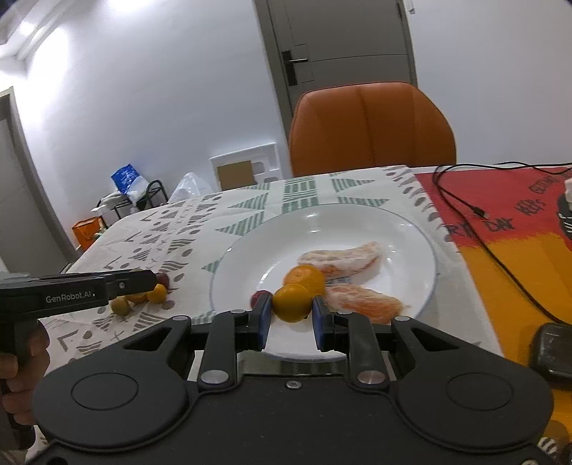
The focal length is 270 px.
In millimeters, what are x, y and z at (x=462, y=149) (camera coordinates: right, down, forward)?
(894, -459, 1154)

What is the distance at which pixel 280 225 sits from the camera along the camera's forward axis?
31.7cm

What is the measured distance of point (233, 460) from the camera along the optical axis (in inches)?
1.29

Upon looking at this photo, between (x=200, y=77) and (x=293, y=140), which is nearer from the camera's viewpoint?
(x=293, y=140)

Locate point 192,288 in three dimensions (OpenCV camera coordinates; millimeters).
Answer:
(-120, 62, 299)

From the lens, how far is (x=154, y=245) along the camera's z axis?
40.5 centimetres

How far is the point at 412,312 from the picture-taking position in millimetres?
174

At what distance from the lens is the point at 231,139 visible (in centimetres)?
166.7

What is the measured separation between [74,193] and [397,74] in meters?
2.90

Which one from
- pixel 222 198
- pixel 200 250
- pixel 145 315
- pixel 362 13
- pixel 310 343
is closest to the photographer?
pixel 310 343

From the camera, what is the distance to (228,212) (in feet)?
1.47

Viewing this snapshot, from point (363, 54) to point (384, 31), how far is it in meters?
0.23

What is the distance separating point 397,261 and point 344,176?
26.8 cm

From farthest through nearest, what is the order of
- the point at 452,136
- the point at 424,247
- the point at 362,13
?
the point at 362,13 → the point at 452,136 → the point at 424,247

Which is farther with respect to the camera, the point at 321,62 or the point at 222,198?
the point at 321,62

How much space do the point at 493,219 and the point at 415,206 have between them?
0.12 meters

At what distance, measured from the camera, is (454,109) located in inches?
43.71

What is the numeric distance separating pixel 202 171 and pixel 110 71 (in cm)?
114.4

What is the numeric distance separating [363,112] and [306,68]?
959 mm

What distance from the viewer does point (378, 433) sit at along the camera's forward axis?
3.9cm

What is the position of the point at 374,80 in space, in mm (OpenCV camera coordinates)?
(498, -959, 1385)

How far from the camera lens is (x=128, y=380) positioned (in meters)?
0.05
